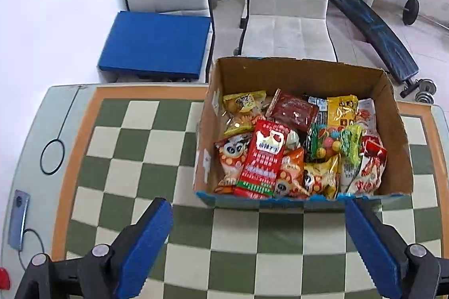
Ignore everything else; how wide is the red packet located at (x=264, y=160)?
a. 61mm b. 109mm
a
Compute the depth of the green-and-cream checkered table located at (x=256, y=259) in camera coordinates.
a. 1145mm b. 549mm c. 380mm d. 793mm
c
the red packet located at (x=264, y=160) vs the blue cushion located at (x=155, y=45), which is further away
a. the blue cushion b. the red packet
a
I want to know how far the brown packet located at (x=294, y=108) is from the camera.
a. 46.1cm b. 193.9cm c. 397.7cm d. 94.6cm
a
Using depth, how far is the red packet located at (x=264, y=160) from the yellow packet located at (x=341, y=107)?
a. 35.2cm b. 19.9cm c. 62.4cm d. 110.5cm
b
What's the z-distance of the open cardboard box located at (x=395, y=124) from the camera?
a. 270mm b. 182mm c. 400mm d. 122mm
c
